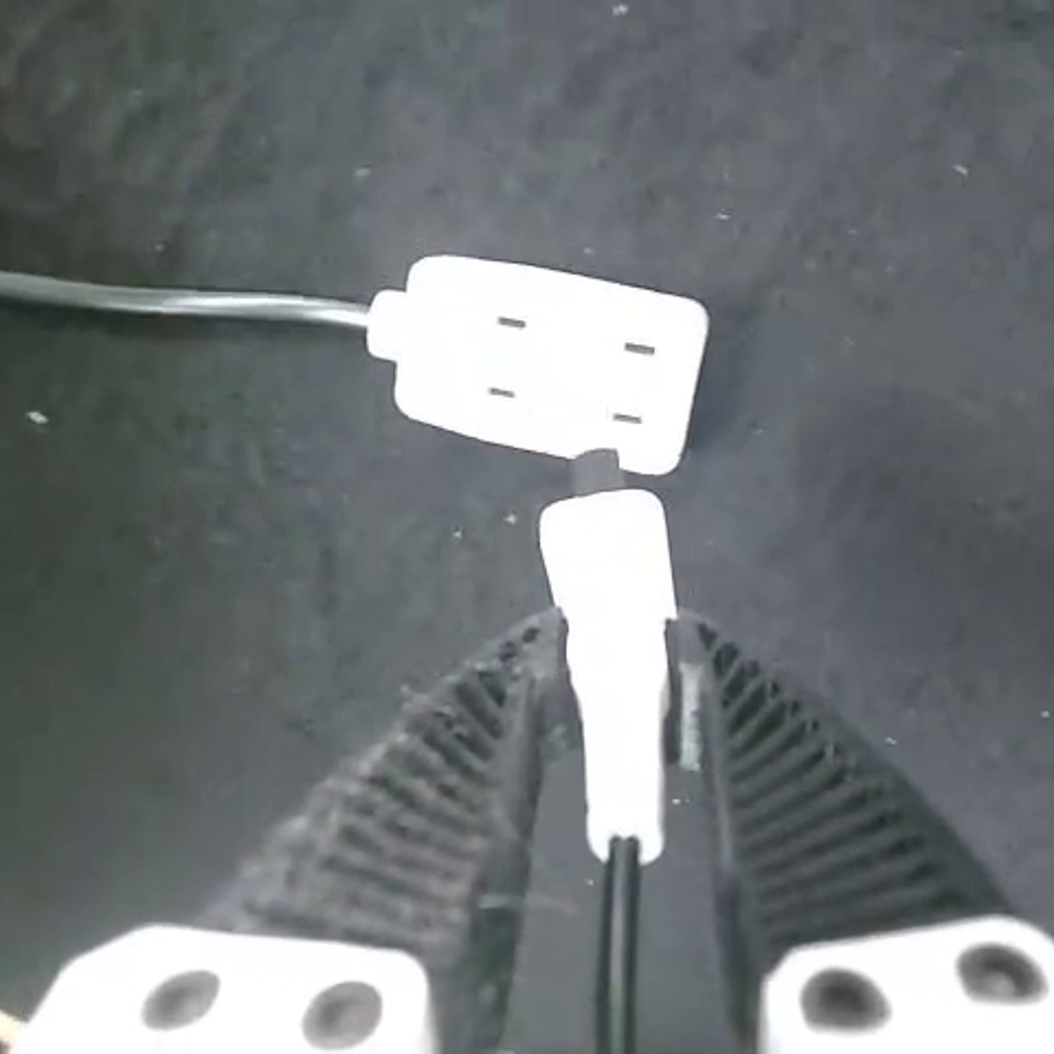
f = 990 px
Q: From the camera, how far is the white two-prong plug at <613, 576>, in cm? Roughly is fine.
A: Roughly 13 cm from the viewpoint.
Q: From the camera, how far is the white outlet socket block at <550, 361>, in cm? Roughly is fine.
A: Roughly 17 cm from the viewpoint.
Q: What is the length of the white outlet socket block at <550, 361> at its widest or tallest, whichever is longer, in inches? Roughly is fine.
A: It comes to about 2 in.
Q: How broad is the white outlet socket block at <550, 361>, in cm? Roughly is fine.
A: roughly 3 cm
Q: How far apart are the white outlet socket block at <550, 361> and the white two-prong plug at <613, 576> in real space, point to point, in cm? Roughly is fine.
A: It comes to 5 cm.
